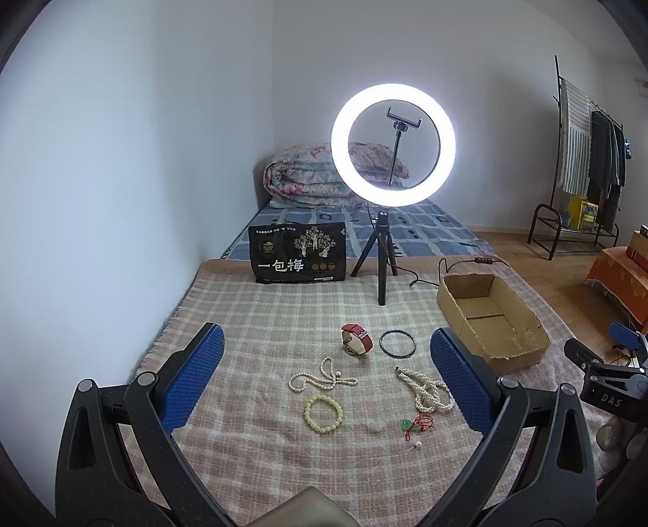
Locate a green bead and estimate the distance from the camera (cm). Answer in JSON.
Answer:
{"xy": [414, 425], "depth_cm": 28.0}

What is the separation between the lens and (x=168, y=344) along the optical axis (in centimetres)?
40.6

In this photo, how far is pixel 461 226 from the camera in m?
1.058

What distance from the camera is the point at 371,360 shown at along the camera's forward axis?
400mm

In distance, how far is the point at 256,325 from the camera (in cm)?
48.1

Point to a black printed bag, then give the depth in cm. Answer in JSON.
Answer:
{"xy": [298, 250], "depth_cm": 60.1}

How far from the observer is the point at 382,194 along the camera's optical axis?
0.501 meters

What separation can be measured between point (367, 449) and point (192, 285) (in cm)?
57.9

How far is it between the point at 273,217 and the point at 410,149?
3.634ft

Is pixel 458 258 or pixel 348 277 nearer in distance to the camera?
pixel 348 277

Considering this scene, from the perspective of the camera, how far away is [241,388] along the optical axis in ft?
1.130

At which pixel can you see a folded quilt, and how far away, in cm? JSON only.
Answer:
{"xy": [320, 173], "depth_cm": 120.4}

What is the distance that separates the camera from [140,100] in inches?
12.71

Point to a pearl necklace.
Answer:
(322, 377)

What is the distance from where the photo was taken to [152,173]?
0.420 meters

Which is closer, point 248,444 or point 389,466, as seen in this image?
point 389,466

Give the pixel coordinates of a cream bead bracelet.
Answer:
(324, 414)

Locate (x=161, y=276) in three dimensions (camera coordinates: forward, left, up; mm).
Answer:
(473, 364, -46)

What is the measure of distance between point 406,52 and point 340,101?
0.633 m

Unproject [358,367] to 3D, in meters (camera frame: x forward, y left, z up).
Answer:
(0.391, -0.057, -0.187)

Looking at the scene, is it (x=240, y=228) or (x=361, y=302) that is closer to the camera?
(x=361, y=302)

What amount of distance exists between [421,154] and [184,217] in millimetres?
1603

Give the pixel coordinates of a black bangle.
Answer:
[397, 344]
